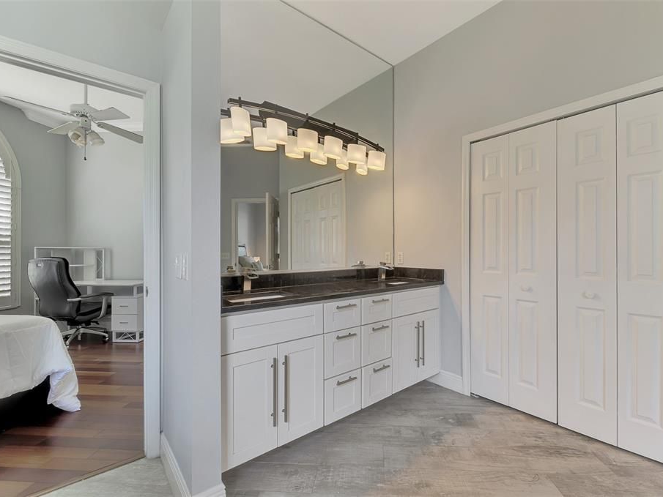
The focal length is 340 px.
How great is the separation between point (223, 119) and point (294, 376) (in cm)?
160

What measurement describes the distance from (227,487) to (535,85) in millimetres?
2929

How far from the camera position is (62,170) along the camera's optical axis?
4.78m

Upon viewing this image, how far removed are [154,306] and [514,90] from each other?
269cm

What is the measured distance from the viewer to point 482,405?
2392 millimetres

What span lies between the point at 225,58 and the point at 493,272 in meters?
2.31

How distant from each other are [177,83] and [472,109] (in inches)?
79.9

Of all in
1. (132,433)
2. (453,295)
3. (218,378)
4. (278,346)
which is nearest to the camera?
(218,378)

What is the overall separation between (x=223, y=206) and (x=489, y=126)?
76.7 inches

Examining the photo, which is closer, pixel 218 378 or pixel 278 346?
pixel 218 378

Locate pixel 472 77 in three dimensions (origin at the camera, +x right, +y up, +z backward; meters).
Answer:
(1.08, 1.30, -2.52)

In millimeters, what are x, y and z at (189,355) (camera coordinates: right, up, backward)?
(-592, -448, -1436)

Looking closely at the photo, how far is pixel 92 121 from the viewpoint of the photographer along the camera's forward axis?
356 centimetres

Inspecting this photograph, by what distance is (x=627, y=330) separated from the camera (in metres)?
1.76

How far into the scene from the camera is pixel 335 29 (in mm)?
2630

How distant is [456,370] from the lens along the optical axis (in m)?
2.63

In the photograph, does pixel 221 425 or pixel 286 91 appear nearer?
pixel 221 425

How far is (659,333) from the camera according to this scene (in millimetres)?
1644

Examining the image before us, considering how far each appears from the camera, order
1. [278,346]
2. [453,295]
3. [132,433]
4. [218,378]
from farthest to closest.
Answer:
[453,295] > [132,433] > [278,346] > [218,378]

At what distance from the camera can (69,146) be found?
15.9ft

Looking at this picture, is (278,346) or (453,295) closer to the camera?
(278,346)

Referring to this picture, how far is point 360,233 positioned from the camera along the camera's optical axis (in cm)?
299

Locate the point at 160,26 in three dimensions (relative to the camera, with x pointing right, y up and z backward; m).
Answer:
(-0.95, 1.24, -1.92)
